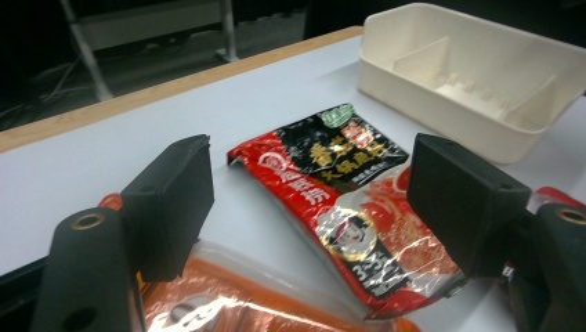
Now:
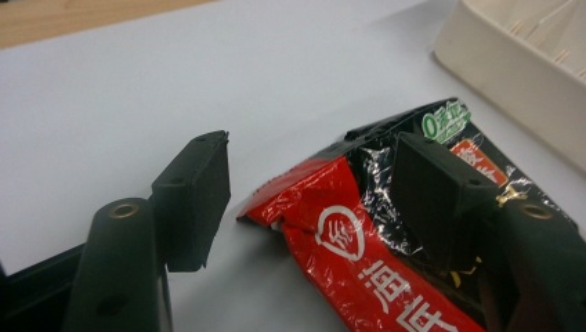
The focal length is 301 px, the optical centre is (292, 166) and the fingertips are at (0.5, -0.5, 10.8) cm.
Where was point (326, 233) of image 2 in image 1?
[265, 162]
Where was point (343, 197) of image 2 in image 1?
[274, 147]
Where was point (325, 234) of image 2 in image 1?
[264, 162]
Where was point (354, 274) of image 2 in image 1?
[281, 179]
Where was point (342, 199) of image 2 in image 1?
[273, 149]
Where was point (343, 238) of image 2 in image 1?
[274, 165]
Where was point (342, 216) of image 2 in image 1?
[274, 157]
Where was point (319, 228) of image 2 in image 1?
[261, 160]
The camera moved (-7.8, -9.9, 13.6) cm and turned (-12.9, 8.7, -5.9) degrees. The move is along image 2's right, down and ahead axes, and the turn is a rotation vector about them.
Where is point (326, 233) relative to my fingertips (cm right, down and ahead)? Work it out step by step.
Same point in image 1: (265, 162)
Lens distortion: small
Corrected for the turn = (265, 162) rotated by (12.9, -8.7, 5.9) degrees = (220, 86)
Parallax in y = 86 - 233 = -147 px
Pixels from centre = 86 - 166 = -80 px
Depth = (focal length · move down - pixels from centre · move ahead) / parallax = (301 · (-9.9) - (-80) · 13.6) / (-147) = (-2979.9 - (-1088)) / (-147) = -1891.9 / (-147) = 12.9 cm
Right of the camera = (x - centre x) · depth / focal length = (326 - 292) · 12.9 / 301 = 1.5 cm
Down from the camera = (y - centre y) · depth / focal length = (233 - 166) · 12.9 / 301 = 2.9 cm
Offset = (right, down, depth) - fingertips = (1.5, 2.9, 12.9) - (0.5, -0.5, 10.8) = (1.0, 3.4, 2.1) cm
Between the fingers? no
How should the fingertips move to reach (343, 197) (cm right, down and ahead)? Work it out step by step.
Same point in image 1: (274, 147)
Lens distortion: small
Corrected for the turn = (274, 147) rotated by (12.9, -8.7, 5.9) degrees = (231, 71)
Parallax in y = 71 - 197 = -126 px
Pixels from centre = 71 - 166 = -95 px
Depth = (focal length · move down - pixels from centre · move ahead) / parallax = (301 · (-9.9) - (-95) · 13.6) / (-126) = (-2979.9 - (-1292)) / (-126) = -1687.9 / (-126) = 13.4 cm
Right of the camera = (x - centre x) · depth / focal length = (343 - 292) · 13.4 / 301 = 2.3 cm
Down from the camera = (y - centre y) · depth / focal length = (197 - 166) · 13.4 / 301 = 1.4 cm
Offset = (right, down, depth) - fingertips = (2.3, 1.4, 13.4) - (0.5, -0.5, 10.8) = (1.8, 1.9, 2.6) cm
Between the fingers? no
